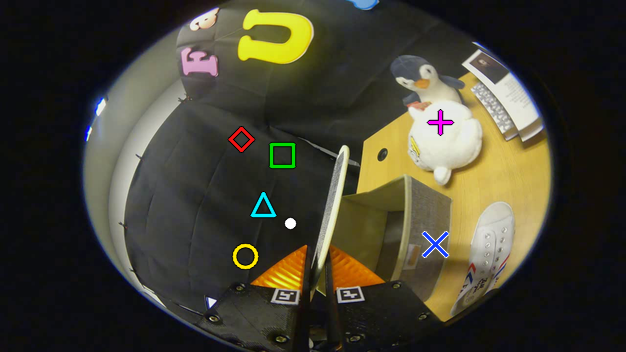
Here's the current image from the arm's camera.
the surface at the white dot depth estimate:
92.4 centimetres
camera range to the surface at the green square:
100.0 centimetres
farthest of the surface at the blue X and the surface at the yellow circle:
The surface at the yellow circle
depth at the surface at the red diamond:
94.4 centimetres
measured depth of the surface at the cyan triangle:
90.7 centimetres
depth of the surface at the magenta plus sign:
22.7 centimetres
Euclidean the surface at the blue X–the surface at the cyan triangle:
88.1 centimetres
